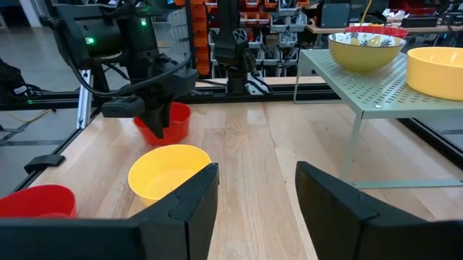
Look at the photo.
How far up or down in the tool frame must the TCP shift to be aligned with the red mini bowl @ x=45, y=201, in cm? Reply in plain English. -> It's 14.9 centimeters down.
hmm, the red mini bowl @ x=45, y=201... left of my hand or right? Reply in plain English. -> The red mini bowl @ x=45, y=201? left.
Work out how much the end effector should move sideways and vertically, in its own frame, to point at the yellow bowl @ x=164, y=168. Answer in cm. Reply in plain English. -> It's 12.5 centimeters left and 14.1 centimeters down in the gripper's frame.
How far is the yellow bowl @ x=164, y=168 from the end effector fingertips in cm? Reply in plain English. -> The gap is 31.3 centimeters.
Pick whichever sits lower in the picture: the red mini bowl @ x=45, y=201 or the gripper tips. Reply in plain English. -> The red mini bowl @ x=45, y=201 is lower in the picture.
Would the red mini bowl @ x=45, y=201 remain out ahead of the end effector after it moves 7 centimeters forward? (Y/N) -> Y.
